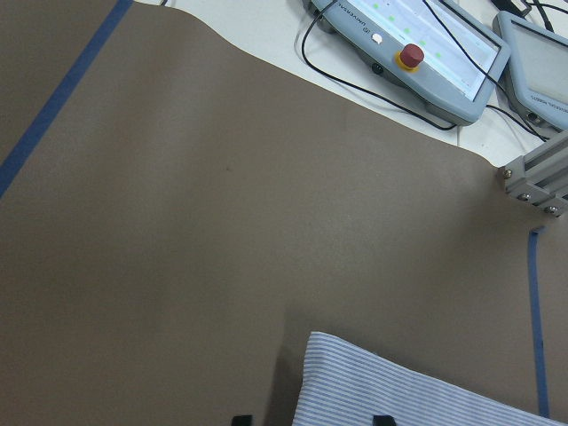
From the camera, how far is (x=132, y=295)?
237 millimetres

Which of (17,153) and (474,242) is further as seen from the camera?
(474,242)

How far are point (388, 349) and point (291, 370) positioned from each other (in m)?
0.073

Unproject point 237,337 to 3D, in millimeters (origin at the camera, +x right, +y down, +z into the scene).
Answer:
(-28, 74, 248)

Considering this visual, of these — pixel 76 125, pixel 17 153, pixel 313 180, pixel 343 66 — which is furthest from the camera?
pixel 343 66

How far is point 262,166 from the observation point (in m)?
0.307

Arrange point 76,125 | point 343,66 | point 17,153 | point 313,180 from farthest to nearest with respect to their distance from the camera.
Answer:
point 343,66, point 313,180, point 76,125, point 17,153

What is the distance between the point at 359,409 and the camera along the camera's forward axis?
25.3cm

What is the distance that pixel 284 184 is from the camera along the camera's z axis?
307 millimetres

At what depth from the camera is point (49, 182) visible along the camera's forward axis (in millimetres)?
246

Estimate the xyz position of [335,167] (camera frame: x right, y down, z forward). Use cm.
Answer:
(4.1, -3.9, 33.1)

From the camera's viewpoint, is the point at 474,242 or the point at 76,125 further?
the point at 474,242

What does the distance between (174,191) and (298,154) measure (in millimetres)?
103

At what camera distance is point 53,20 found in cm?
29.4

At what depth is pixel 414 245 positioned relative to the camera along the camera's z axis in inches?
12.87

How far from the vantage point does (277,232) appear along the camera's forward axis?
0.945ft

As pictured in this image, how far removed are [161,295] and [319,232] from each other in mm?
119

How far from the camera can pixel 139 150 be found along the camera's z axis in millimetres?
276

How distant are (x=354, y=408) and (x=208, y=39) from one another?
29.4cm

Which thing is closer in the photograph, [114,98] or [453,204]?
[114,98]

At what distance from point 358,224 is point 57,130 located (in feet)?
0.713

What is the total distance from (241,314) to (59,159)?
148 mm

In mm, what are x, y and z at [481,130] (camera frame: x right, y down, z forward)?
(285, -123, 596)
